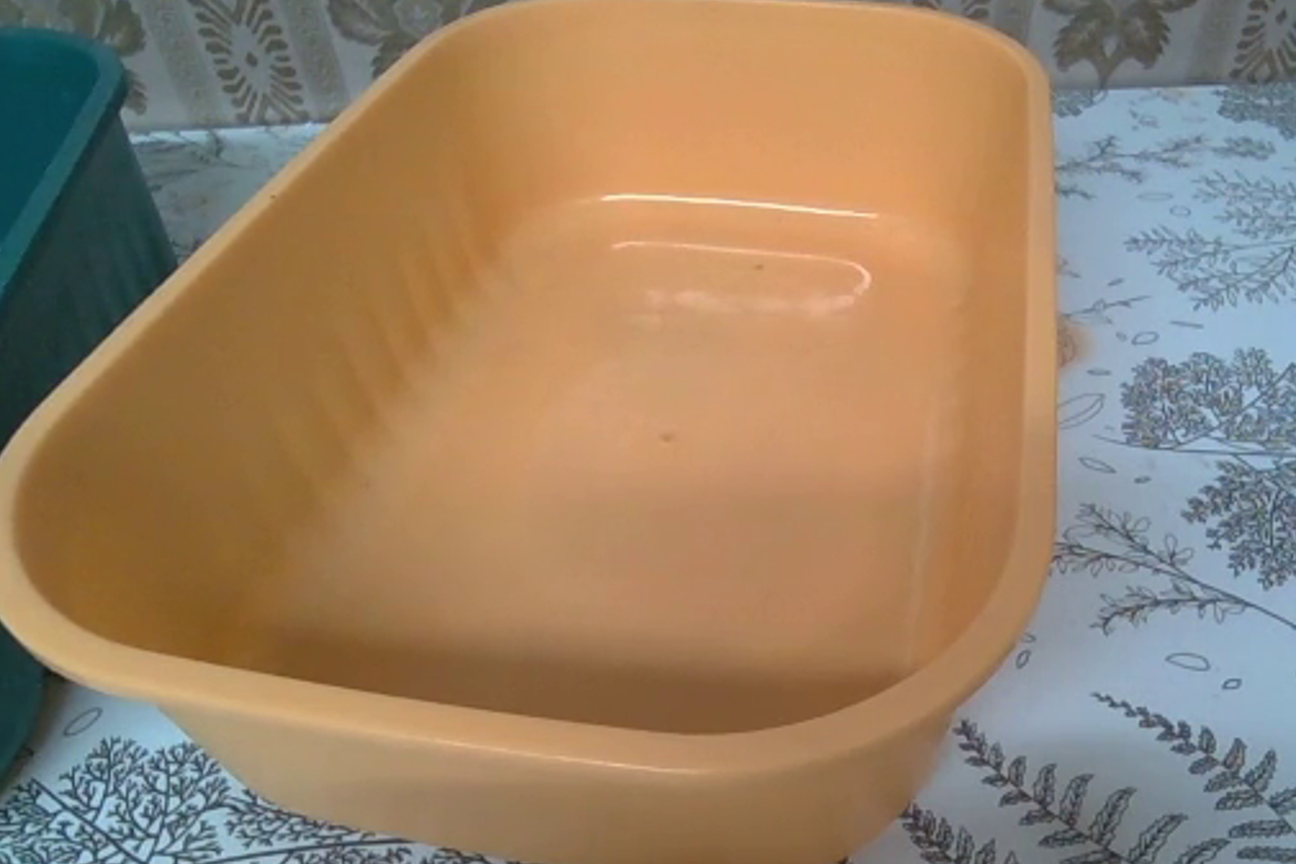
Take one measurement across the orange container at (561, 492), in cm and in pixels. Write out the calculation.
Actual size ≈ 16.3 cm
Edges: (56, 395), (1051, 462)
Size in the image = sqrt((1051 - 56)^2 + (462 - 395)^2) = 997 px
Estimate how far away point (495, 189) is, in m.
0.29
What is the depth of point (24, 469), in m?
0.15
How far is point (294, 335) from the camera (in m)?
0.22
